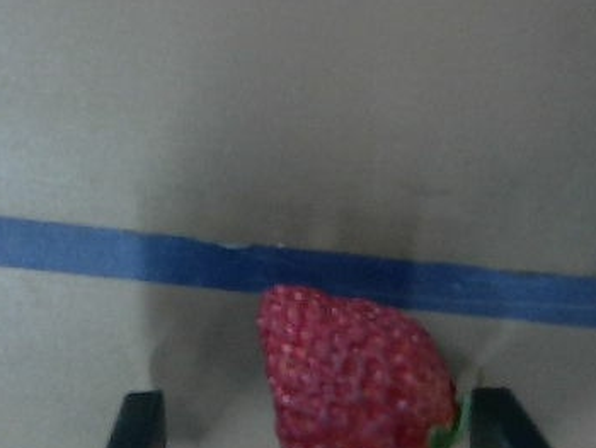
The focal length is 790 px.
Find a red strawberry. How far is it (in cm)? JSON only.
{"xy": [368, 413], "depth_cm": 12.4}
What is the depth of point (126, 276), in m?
0.147
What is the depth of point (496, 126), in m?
0.137
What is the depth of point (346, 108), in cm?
13.7
